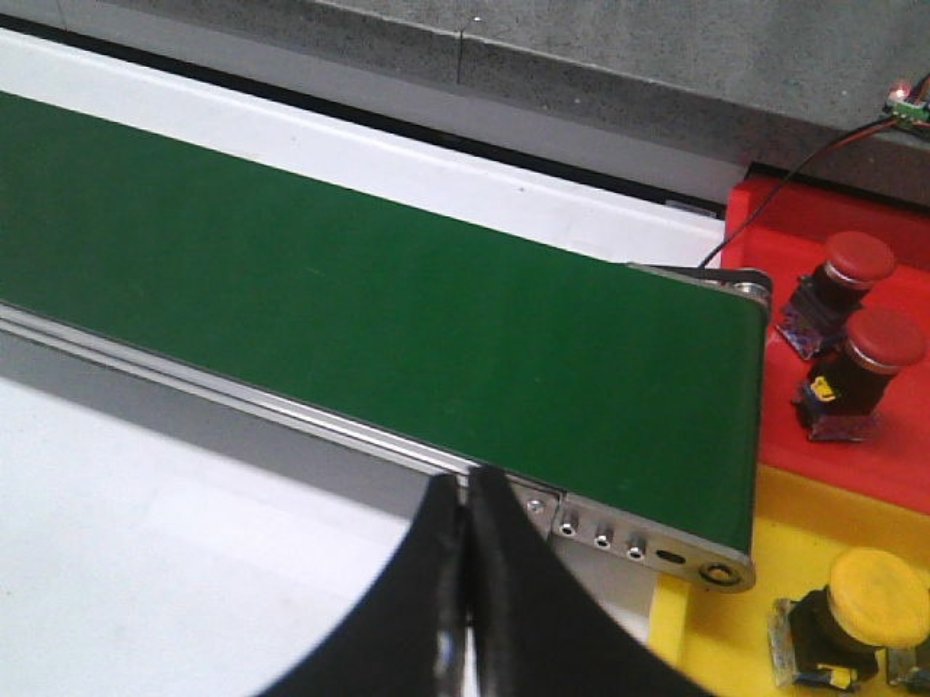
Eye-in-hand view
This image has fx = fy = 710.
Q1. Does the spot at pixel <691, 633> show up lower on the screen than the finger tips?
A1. Yes.

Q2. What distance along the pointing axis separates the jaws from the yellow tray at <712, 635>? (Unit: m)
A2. The yellow tray at <712, 635> is 0.163 m ahead.

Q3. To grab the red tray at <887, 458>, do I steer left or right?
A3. Right, as far as I can tell.

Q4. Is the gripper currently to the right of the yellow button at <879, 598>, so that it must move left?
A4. no

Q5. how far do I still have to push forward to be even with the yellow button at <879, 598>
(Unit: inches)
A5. Something like 4.6 in.

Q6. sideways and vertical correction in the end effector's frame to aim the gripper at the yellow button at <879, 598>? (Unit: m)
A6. Go 0.151 m to the right and 0.115 m down.

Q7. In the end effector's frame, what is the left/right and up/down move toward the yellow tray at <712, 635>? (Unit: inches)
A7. Aligning the claw with the yellow tray at <712, 635> in the gripper's own frame takes 4.4 in to the right and 6.9 in down.

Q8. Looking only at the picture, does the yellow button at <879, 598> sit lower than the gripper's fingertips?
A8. Yes.

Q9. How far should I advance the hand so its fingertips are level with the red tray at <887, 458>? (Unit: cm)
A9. Close to 25.5 cm.

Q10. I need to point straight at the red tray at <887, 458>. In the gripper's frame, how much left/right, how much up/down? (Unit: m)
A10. To center the red tray at <887, 458> on the tool axis, the gripper moves 0.232 m to the right and 0.136 m down.

